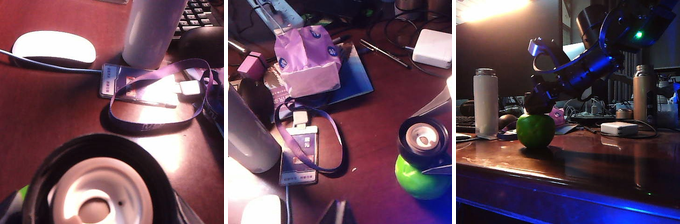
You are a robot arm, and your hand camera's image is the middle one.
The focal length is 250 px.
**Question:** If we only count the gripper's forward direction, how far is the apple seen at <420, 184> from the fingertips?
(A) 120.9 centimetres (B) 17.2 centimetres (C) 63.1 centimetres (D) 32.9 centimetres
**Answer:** B

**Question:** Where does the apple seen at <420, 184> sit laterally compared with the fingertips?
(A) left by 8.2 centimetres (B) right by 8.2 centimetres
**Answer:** B

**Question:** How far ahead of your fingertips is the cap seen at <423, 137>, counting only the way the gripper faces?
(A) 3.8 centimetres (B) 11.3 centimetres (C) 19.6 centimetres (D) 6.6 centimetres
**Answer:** C

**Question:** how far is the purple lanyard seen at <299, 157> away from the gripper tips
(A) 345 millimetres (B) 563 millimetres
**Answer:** A

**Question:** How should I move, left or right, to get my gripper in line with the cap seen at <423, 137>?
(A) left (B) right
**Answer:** B

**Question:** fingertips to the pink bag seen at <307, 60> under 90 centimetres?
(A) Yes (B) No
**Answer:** A

